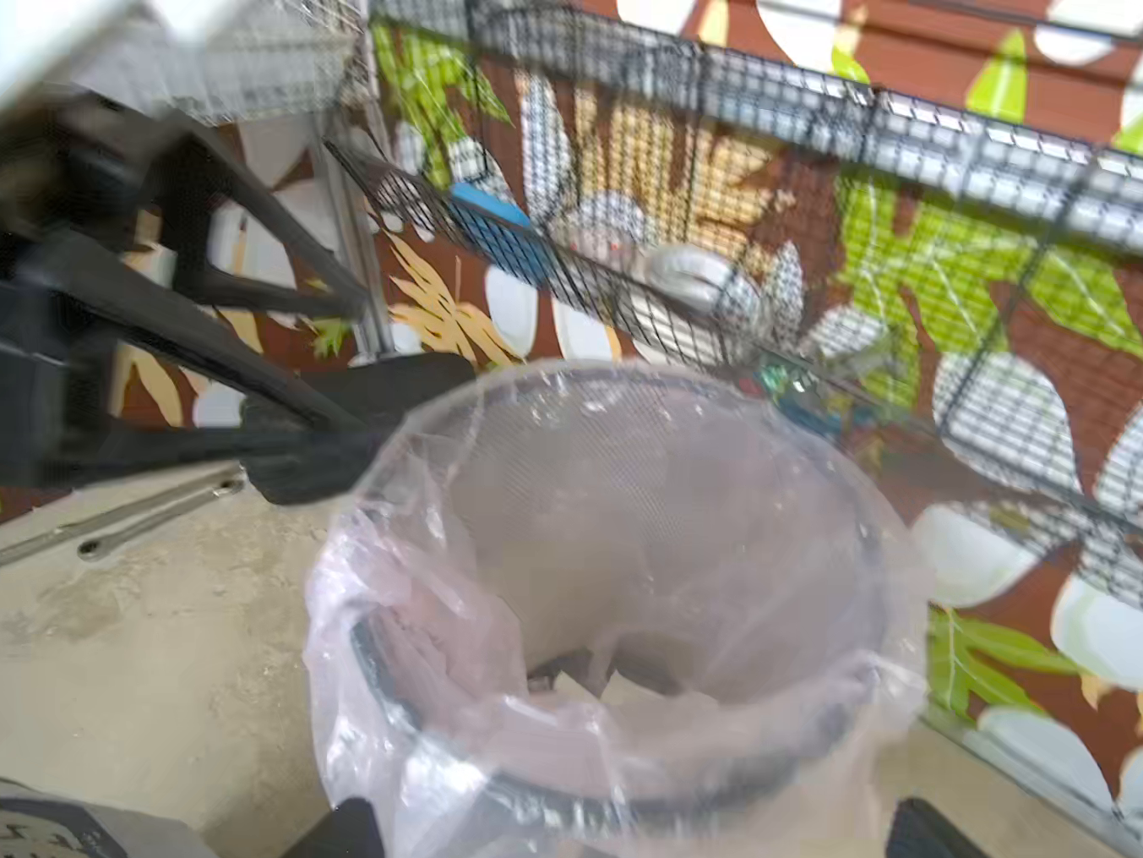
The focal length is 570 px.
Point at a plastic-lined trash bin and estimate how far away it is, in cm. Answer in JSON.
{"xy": [617, 589], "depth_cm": 43.1}
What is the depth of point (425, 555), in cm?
24.2
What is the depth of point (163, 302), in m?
0.15
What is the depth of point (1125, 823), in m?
0.47
